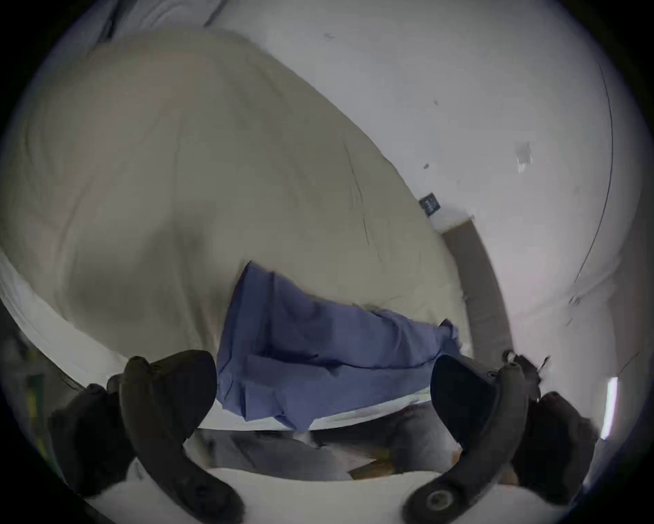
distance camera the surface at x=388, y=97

30.8 inches

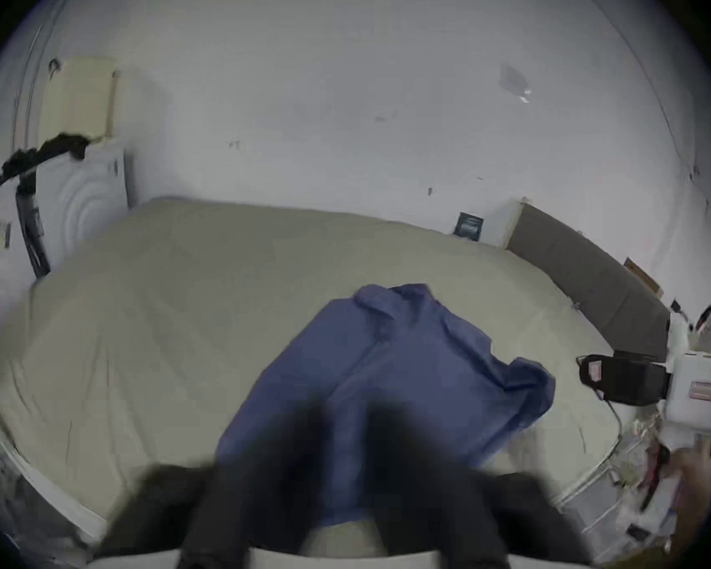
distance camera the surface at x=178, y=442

7.7 inches

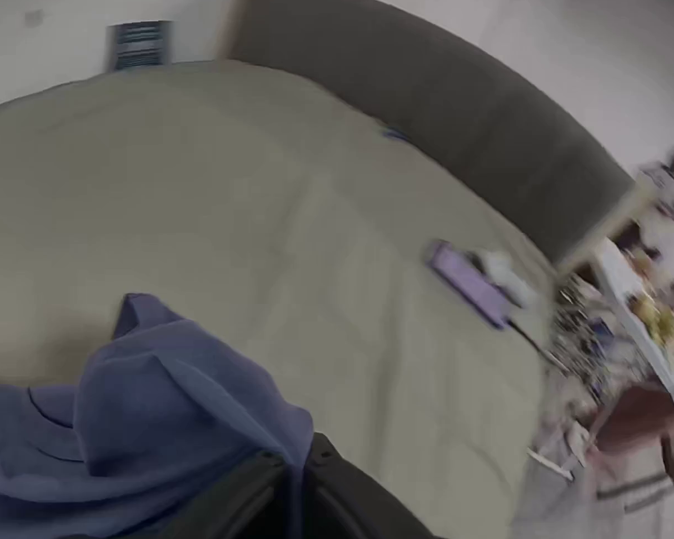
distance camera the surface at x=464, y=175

25.3 inches

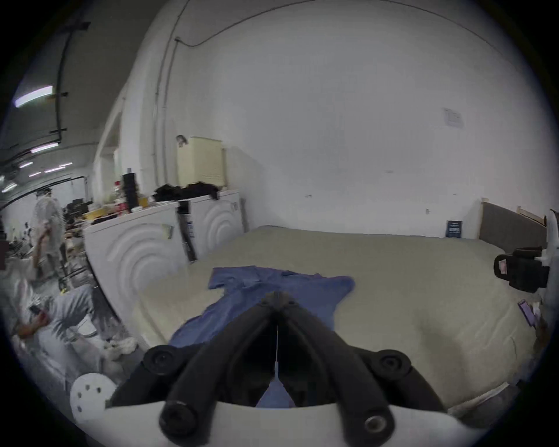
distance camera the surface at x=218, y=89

52.5 inches

